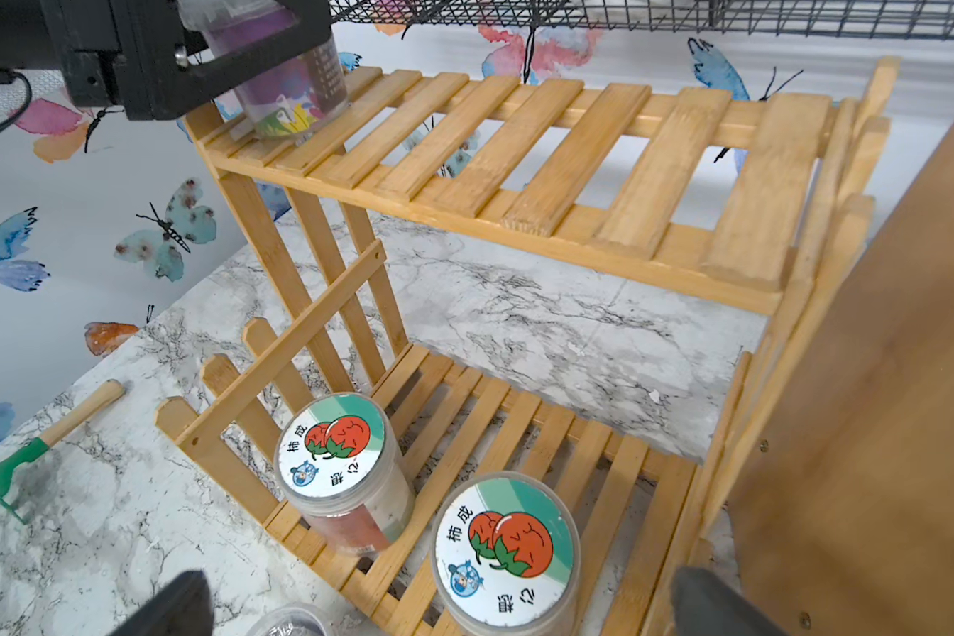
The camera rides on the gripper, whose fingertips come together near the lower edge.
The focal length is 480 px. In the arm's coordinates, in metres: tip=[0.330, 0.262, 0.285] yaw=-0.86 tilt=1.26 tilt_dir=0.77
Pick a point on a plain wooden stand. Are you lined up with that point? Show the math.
Plain wooden stand: pixel (779, 251)
Going straight down, the gripper lands: below the image
Error right in the image ≈ 0.099 m
Error up in the image ≈ 0.077 m
Image right, in the arm's axes = (cos(yaw), sin(yaw)) = (cos(-0.86), sin(-0.86)) = (0.652, -0.758)
Image up, in the arm's axes = (-sin(yaw), cos(yaw)) = (0.758, 0.652)
Move = error right × image right + error up × image up = 0.099 × (0.652, -0.758) + 0.077 × (0.758, 0.652) = (0.123, -0.025) m
Goal = tip + move = (0.330, 0.262) + (0.123, -0.025) = (0.453, 0.237) m
Distance to move = √(0.123² + (-0.025)²) = 0.126 m
Lined up (within 0.02 m)? 0.126 ≥ 0.02, so no
